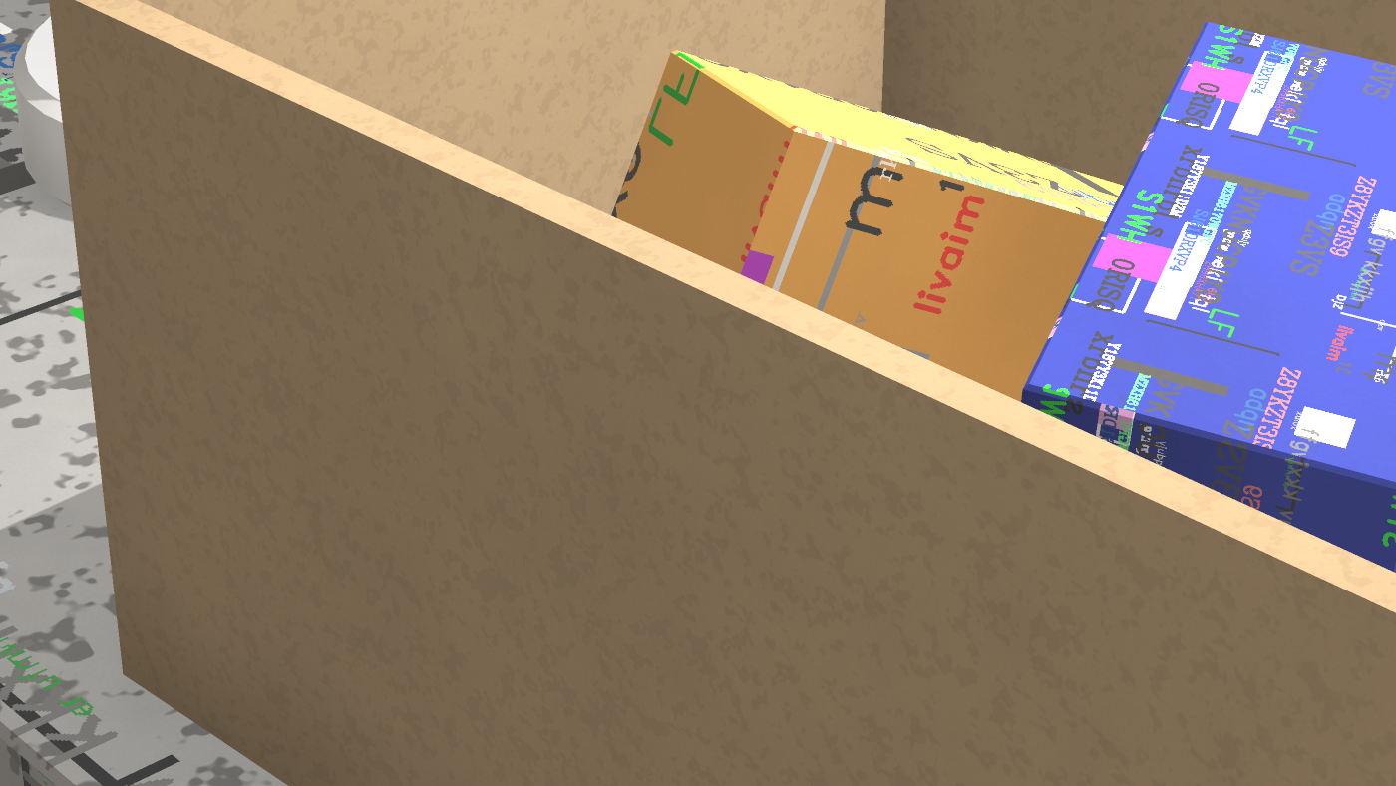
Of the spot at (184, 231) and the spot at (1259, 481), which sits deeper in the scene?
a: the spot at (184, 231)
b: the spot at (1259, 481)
a
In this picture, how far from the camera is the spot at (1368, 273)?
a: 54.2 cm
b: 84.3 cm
a
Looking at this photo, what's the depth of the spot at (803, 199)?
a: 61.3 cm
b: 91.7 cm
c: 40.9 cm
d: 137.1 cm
a
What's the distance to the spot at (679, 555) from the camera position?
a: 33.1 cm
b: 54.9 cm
b
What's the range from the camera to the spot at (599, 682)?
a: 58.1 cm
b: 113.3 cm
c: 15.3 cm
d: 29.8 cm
a
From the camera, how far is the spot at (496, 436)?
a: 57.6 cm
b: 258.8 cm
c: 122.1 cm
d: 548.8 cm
a
